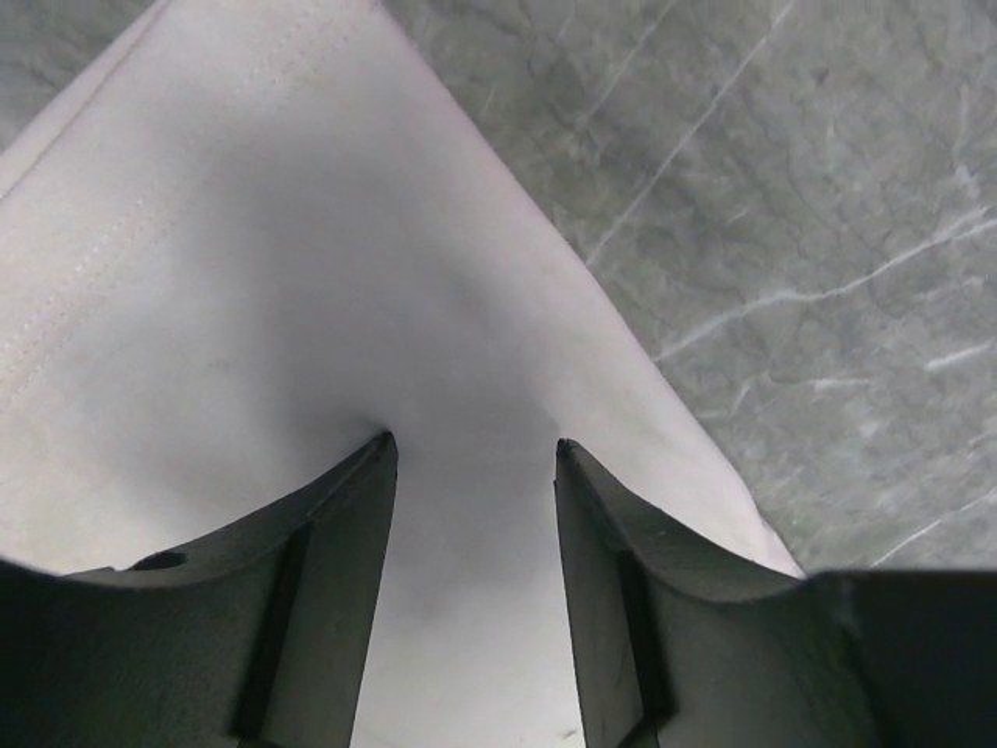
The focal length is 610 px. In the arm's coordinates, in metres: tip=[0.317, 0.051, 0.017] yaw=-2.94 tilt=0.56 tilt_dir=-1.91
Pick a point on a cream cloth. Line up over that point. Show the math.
Cream cloth: pixel (271, 256)
Where the gripper would land: (463, 434)
Offset right in the image ≈ -0.040 m
Offset up in the image ≈ 0.048 m
Image right, in the arm's axes = (cos(yaw), sin(yaw)) = (cos(-2.94), sin(-2.94)) = (-0.980, -0.200)
Image up, in the arm's axes = (-sin(yaw), cos(yaw)) = (0.200, -0.980)
Move = offset right × image right + offset up × image up = -0.040 × (-0.980, -0.200) + 0.048 × (0.200, -0.980) = (0.049, -0.039) m
Goal = tip + move = (0.317, 0.051) + (0.049, -0.039) = (0.366, 0.012) m
Distance to move = √(0.049² + (-0.039)²) = 0.063 m
Lined up already (within 0.02 m)? 0.063 ≥ 0.02, so no
